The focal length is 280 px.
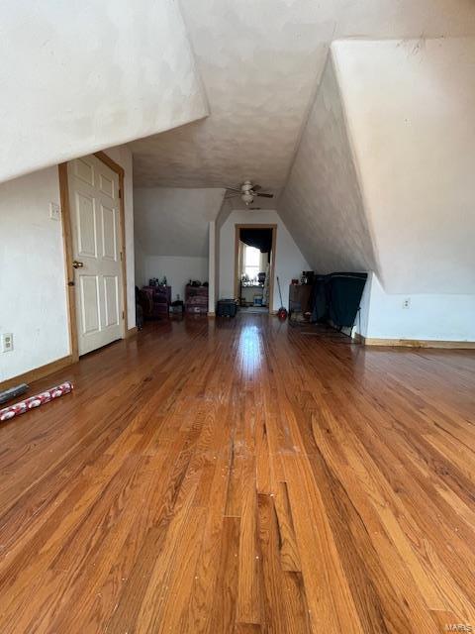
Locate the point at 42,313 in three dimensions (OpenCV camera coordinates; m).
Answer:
(-1.49, -0.03, 2.10)

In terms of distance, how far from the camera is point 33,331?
6.64 ft

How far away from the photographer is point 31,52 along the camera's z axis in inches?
47.4

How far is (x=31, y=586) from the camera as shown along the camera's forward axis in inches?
27.5

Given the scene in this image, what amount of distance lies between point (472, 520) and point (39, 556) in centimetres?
136

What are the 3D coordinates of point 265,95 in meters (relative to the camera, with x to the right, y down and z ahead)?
(0.25, -1.93, 2.41)

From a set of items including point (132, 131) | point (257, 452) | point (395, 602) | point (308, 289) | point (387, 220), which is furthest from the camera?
point (308, 289)

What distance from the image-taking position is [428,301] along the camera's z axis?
3393 millimetres

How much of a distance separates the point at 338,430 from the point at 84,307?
242 centimetres

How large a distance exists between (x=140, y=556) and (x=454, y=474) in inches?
49.2

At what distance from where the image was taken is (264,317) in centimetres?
575

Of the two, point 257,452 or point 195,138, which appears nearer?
point 257,452

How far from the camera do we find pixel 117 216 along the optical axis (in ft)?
10.4

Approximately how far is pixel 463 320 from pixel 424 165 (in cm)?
208

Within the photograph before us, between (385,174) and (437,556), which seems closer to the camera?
(437,556)

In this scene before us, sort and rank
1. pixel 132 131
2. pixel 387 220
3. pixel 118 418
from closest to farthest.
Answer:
pixel 118 418, pixel 132 131, pixel 387 220

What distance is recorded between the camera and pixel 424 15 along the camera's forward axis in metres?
1.66

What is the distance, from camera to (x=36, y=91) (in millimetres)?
1300

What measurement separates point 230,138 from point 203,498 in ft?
11.2

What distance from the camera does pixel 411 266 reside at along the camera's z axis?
3090 millimetres

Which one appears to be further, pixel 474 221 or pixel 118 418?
pixel 474 221

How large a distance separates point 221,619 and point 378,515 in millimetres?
595

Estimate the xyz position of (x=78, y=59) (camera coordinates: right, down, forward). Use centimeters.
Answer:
(-79, -127, 137)
